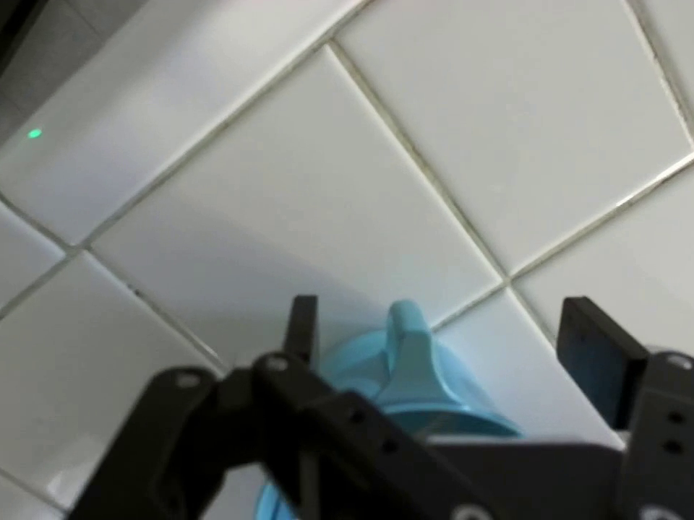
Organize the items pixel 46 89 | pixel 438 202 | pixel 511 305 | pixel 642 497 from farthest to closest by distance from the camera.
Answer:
pixel 46 89
pixel 511 305
pixel 438 202
pixel 642 497

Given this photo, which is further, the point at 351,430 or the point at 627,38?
the point at 627,38

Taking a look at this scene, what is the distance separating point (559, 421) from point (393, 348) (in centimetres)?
10.5

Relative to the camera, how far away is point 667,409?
0.095 meters

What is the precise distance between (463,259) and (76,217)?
14.1cm

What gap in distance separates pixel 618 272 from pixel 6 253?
0.230 m

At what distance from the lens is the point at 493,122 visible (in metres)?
0.181

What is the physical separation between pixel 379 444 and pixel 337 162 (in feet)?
0.384

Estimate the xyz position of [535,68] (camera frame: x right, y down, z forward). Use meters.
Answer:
(0.062, -0.063, 0.174)

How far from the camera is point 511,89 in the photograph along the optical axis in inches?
6.95

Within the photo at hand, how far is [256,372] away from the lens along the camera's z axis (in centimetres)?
11.6

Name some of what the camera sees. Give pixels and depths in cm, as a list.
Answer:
- blue handle (409, 339): 18.3 cm

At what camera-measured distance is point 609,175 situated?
191mm

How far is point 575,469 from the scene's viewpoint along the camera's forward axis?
89 millimetres

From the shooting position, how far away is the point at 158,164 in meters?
0.179

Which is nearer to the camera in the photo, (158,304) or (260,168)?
(260,168)

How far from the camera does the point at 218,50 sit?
0.165m

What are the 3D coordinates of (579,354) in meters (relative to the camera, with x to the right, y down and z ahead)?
(0.067, 0.027, 0.153)
